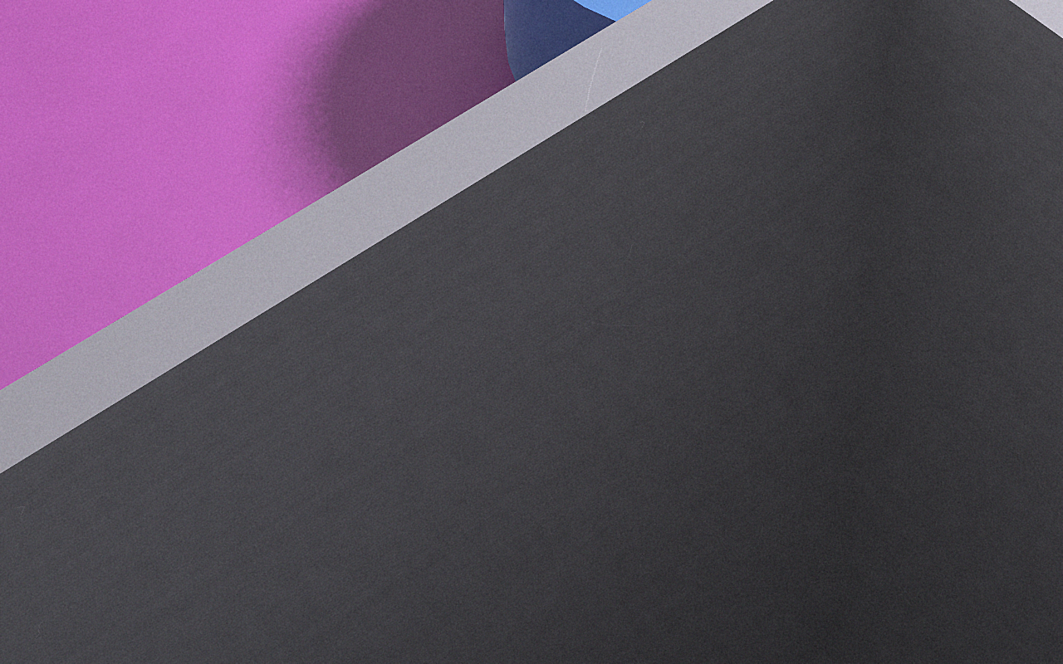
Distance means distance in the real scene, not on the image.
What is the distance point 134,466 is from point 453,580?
3.17 inches

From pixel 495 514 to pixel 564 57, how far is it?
0.245 ft

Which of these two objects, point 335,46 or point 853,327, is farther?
point 335,46

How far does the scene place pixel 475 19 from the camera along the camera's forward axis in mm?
697

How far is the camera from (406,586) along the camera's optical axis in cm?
40.9

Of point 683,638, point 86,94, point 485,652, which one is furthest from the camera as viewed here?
point 86,94

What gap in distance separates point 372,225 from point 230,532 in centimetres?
4.7

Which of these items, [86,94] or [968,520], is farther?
[86,94]

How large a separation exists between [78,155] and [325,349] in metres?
0.325

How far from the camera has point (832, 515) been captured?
48.9 centimetres

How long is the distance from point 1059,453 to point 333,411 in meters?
0.120

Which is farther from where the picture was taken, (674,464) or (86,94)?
(86,94)

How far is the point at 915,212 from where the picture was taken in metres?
0.424

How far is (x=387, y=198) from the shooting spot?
0.358 metres

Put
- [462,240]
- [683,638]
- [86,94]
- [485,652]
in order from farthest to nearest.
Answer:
[86,94], [683,638], [485,652], [462,240]

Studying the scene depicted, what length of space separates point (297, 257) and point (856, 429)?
0.492 ft

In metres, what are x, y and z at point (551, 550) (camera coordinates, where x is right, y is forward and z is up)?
(0.003, 0.431, -0.033)

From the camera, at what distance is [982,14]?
0.385 meters

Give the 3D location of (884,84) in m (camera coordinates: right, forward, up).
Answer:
(0.051, 0.412, 0.036)

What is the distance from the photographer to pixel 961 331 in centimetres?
43.1

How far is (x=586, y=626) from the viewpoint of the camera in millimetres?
454

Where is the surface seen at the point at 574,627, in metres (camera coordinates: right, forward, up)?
(0.007, 0.451, -0.047)

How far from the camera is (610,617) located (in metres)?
0.457
